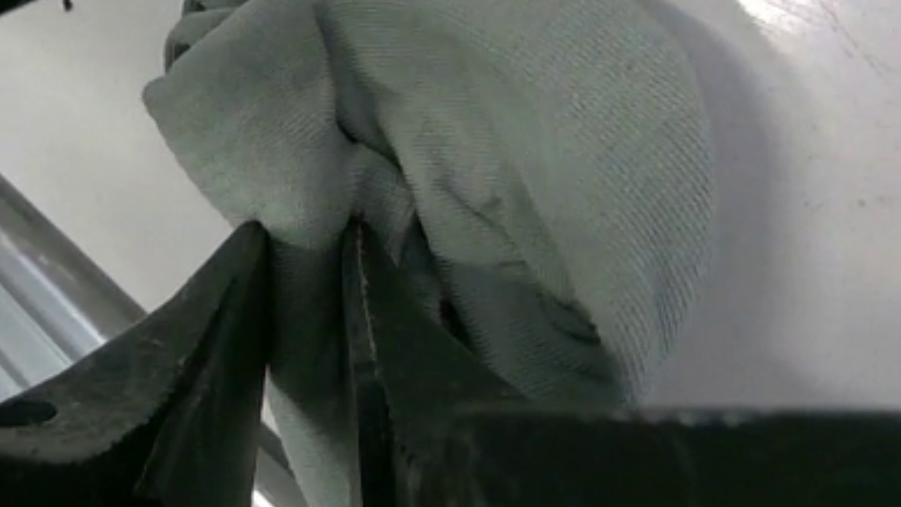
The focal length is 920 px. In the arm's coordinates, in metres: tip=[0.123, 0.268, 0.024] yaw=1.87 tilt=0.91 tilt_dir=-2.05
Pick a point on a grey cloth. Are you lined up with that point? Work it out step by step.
Grey cloth: pixel (508, 115)
Spot straight below the gripper: (379, 215)
Gap right in the picture ≈ 0.032 m
Gap up in the picture ≈ 0.027 m
Picture right, in the arm's axes = (cos(yaw), sin(yaw)) = (cos(1.87), sin(1.87)) = (-0.295, 0.956)
Picture up, in the arm's axes = (-sin(yaw), cos(yaw)) = (-0.956, -0.295)
Move = gap right * picture right + gap up * picture up = 0.032 * (-0.295, 0.956) + 0.027 * (-0.956, -0.295) = (-0.035, 0.023) m
Target = tip + move = (0.123, 0.268) + (-0.035, 0.023) = (0.088, 0.291) m
Distance to move = sqrt((-0.035)^2 + 0.023^2) = 0.042 m
Lined up (within 0.02 m)? 0.042 >= 0.02, so no
